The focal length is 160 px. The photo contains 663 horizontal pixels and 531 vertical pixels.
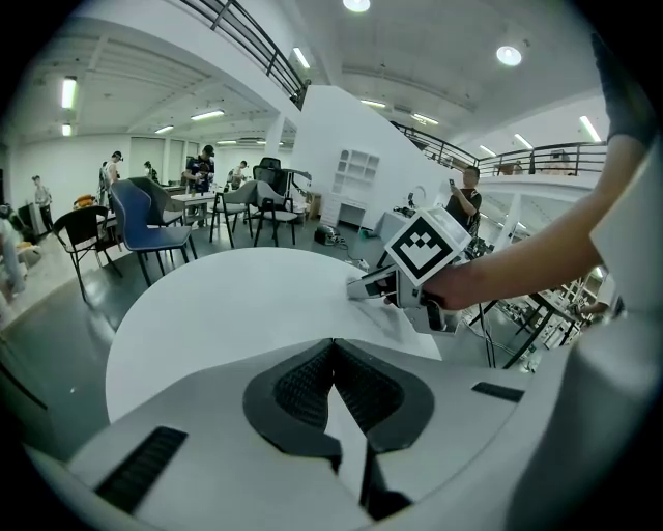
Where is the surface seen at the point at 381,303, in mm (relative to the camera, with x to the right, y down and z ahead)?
(104, 86, 314)

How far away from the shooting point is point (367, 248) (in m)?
2.901

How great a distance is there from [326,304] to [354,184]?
13.259 feet

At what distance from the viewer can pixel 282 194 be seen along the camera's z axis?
2755mm

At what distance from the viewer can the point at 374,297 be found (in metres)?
0.253

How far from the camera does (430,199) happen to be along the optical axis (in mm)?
3630

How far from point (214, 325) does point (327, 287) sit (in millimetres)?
211

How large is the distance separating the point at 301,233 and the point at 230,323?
268.7 centimetres

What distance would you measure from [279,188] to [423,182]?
354.0 cm

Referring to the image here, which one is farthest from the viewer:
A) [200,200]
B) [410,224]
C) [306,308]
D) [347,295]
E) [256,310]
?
[200,200]

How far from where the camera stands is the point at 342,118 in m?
3.164

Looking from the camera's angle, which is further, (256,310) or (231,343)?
(256,310)

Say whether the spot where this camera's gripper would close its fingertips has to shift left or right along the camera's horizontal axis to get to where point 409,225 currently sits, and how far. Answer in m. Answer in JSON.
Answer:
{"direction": "right", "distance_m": 0.079}

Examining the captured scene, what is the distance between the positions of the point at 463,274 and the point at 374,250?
281.8cm

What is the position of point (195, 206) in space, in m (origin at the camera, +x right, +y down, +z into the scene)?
(-2.287, -0.931, 2.052)

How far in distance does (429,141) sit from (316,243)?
5582 mm

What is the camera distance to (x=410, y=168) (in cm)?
339.1

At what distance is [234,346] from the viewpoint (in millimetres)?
162

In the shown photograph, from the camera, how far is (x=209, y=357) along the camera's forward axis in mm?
138

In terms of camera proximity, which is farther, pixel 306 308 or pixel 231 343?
pixel 306 308

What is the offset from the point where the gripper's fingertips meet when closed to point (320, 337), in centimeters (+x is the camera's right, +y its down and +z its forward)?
(-2.4, 5.4, 10.1)

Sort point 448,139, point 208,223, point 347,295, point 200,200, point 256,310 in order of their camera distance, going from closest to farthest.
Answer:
point 256,310
point 347,295
point 200,200
point 208,223
point 448,139

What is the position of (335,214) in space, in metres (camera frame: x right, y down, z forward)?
(0.080, -1.186, 3.741)

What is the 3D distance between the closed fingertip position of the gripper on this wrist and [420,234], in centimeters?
12.9

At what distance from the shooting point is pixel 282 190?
106.89 inches

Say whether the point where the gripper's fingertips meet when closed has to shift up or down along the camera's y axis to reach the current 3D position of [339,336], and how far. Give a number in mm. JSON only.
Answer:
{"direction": "down", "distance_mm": 57}

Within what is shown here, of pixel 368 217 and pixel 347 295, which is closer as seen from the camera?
pixel 347 295
